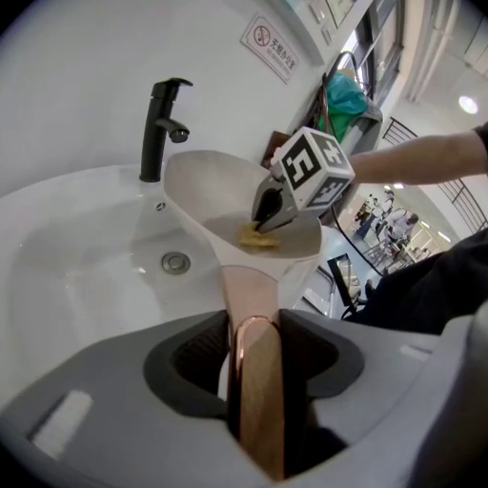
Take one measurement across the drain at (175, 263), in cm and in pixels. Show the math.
Actual size ≈ 6.0 cm
Edge pixels: (161, 263), (190, 263)
Apparent size = 190 − 161 = 29 px
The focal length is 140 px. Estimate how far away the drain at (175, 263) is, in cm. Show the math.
Depth = focal length × actual size ÷ apparent size = 140 × 6.0 ÷ 29 = 29.0 cm
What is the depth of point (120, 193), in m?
0.195
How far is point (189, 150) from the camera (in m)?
0.342
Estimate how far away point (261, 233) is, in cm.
28.6
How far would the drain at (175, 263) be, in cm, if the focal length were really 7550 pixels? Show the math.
Depth = focal length × actual size ÷ apparent size = 7550 × 6.0 ÷ 29 = 1562.1 cm
